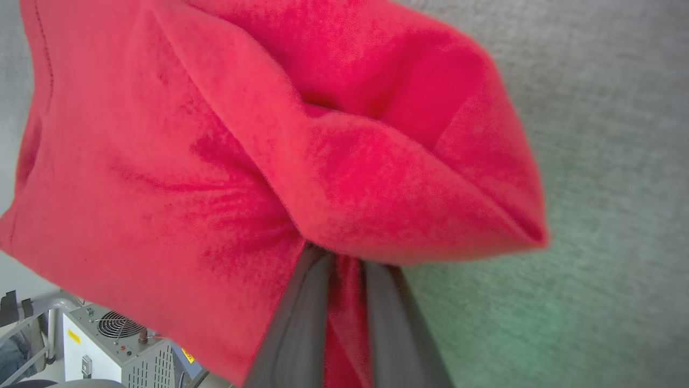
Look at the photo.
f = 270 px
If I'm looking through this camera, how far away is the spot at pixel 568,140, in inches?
The depth is 2.6 inches.

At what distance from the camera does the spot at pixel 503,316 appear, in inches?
Roughly 3.2 inches.

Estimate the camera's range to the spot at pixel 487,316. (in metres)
Roughly 0.082 metres.

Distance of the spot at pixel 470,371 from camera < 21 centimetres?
yes

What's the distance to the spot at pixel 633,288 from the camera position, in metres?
Around 0.065 metres.

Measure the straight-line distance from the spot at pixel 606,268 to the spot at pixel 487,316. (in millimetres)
Somewhere around 34 millimetres.

